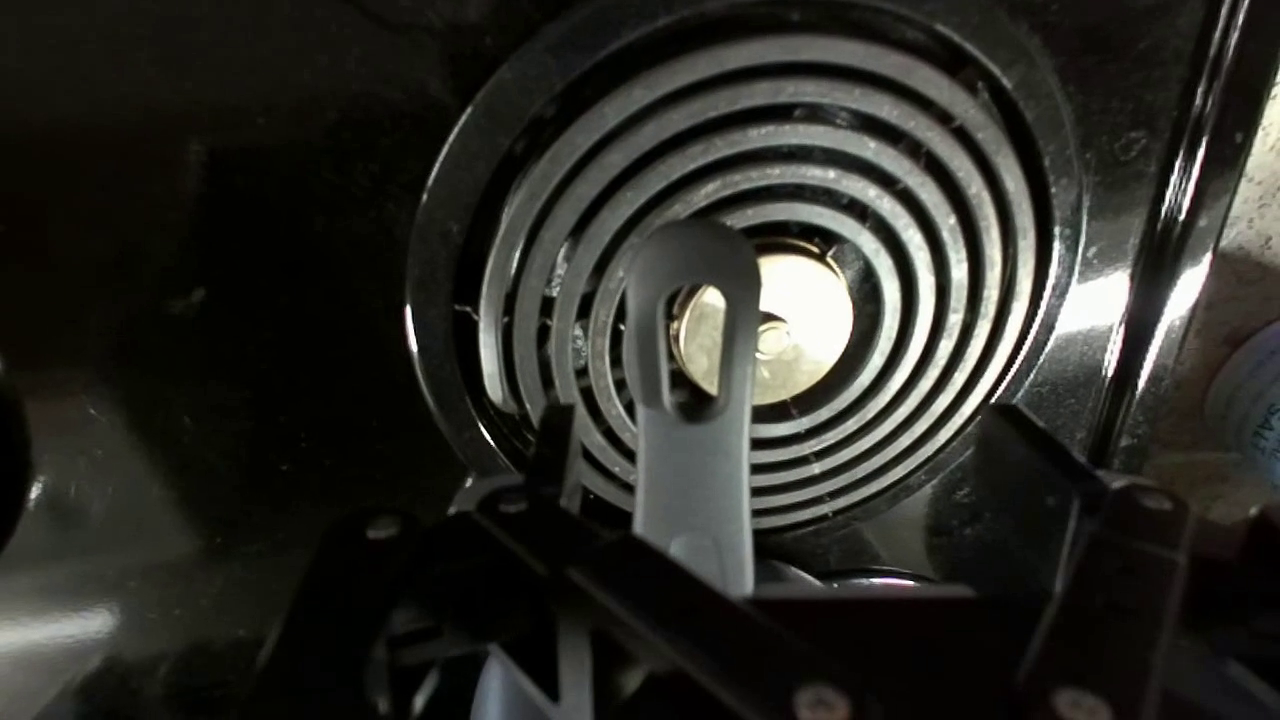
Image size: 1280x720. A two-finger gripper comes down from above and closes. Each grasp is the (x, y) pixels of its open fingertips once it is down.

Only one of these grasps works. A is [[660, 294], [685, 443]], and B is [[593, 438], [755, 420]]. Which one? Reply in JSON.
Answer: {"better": "B", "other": "too_narrow"}

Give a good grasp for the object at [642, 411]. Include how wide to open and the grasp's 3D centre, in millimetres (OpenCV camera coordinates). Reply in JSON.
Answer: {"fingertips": [[582, 385], [763, 362]], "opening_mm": 49, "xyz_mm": [8, 3, 196]}

